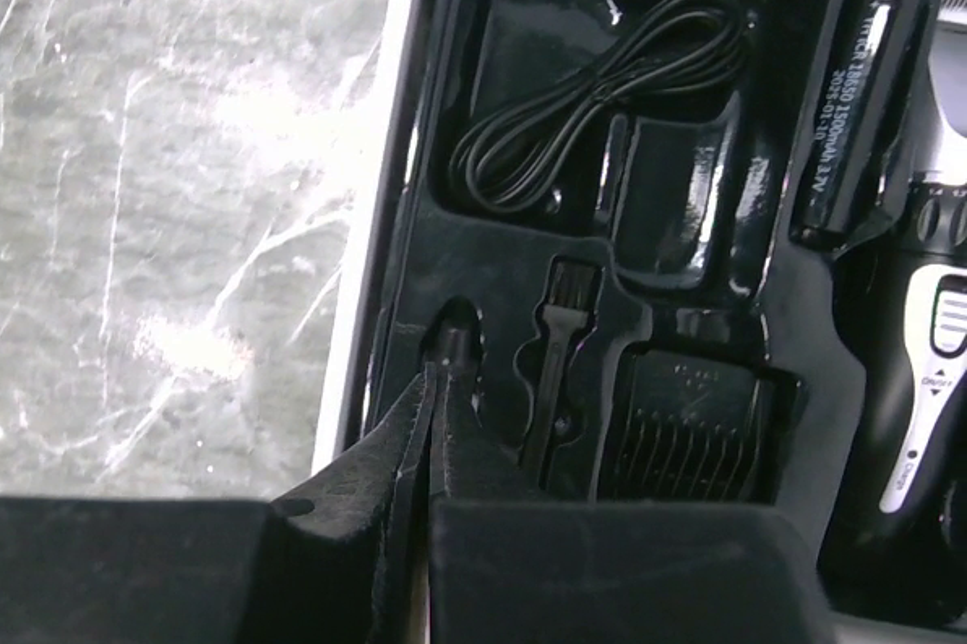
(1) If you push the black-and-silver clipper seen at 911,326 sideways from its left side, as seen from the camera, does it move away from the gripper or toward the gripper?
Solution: away from the gripper
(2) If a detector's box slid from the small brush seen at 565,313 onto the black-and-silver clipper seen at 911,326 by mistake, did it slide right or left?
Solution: right
